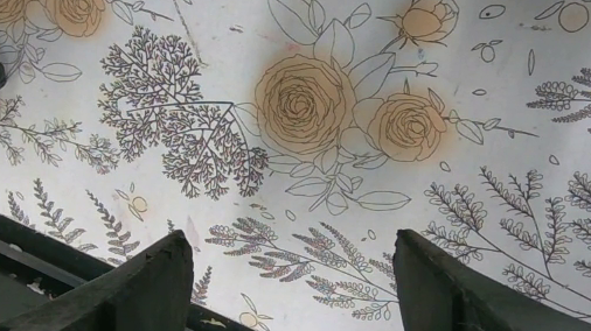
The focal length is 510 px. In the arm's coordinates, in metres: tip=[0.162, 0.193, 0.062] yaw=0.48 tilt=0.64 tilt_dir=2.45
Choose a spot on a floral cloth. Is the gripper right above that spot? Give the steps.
Floral cloth: pixel (306, 81)
Spot straight below the gripper: (335, 184)
Error right in the picture ≈ -0.011 m
Error up in the picture ≈ 0.041 m
Picture right, in the arm's axes = (cos(yaw), sin(yaw)) = (cos(0.48), sin(0.48)) = (0.887, 0.462)
Picture up, in the arm's axes = (-sin(yaw), cos(yaw)) = (-0.462, 0.887)
Move = error right · picture right + error up · picture up = -0.011 · (0.887, 0.462) + 0.041 · (-0.462, 0.887) = (-0.029, 0.031) m
Target = tip + move = (0.162, 0.193) + (-0.029, 0.031) = (0.133, 0.224) m
Distance to move = √((-0.029)² + 0.031²) = 0.042 m
Lined up (within 0.02 m)? 0.042 ≥ 0.02, so no
